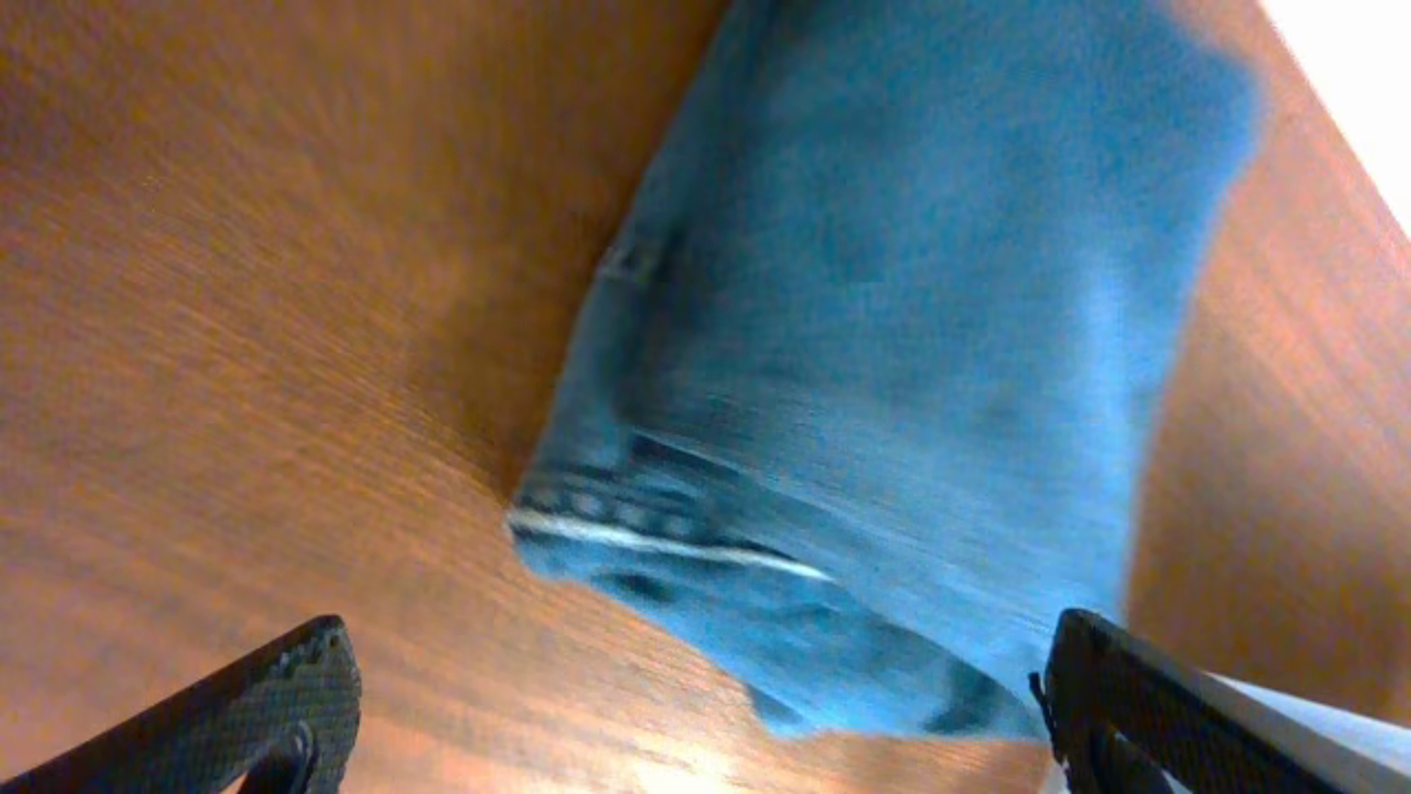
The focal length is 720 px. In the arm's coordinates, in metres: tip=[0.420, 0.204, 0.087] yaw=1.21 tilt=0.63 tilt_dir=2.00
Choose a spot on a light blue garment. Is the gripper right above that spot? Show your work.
Light blue garment: at (834, 470)
Spot straight below the gripper: (566, 549)
Gap right in the picture: about 0.046 m
Gap up in the picture: about 0.019 m
Picture right, in the arm's axes = (cos(yaw), sin(yaw)) = (cos(1.21), sin(1.21)) = (0.353, 0.936)
Picture up, in the arm's axes = (-sin(yaw), cos(yaw)) = (-0.936, 0.353)
Move = gap right * picture right + gap up * picture up = 0.046 * (0.353, 0.936) + 0.019 * (-0.936, 0.353) = (-0.002, 0.050) m
Target = tip + move = (0.420, 0.204) + (-0.002, 0.050) = (0.418, 0.254) m
Length of the move = sqrt((-0.002)^2 + 0.050^2) = 0.050 m
Lined up (within 0.02 m)? 0.050 >= 0.02, so no
